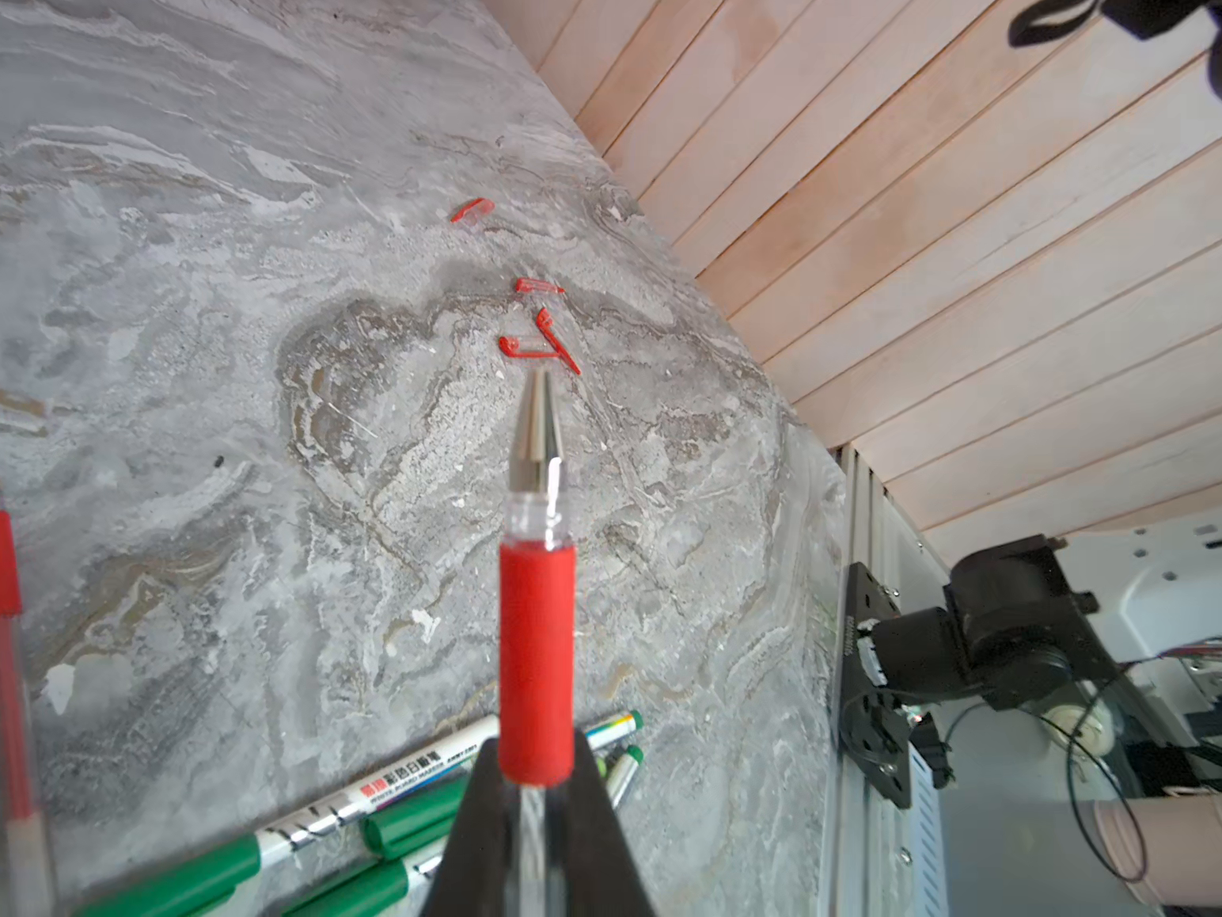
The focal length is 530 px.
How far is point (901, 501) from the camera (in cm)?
67.6
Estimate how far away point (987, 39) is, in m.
0.465
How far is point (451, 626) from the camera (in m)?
0.232
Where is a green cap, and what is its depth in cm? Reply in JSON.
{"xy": [428, 806], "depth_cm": 18.6}
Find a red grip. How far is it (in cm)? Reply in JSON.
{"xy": [533, 568], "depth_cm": 7.0}
